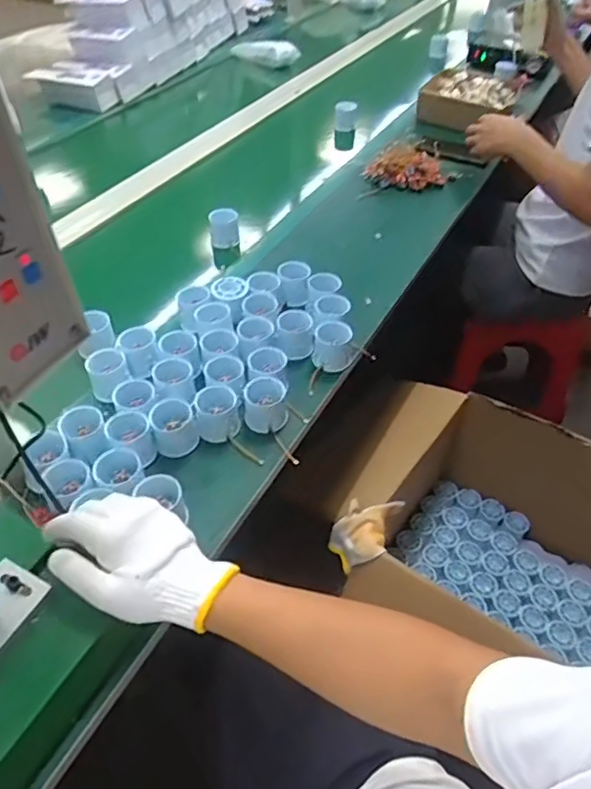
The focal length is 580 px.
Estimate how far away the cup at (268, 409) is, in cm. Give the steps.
Edge pixels: (265, 376), (265, 434)
True size ≈ 7.4 cm
Apparent size = 434 - 376 = 58 px
Distance = focal length · true size / apparent size = 580 · 7.4 / 58 = 74.0 cm
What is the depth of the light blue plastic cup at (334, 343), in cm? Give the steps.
Edge pixels: (333, 319), (333, 373)
True size ≈ 7.8 cm
Apparent size = 373 - 319 = 54 px
Distance = focal length · true size / apparent size = 580 · 7.8 / 54 = 83.8 cm
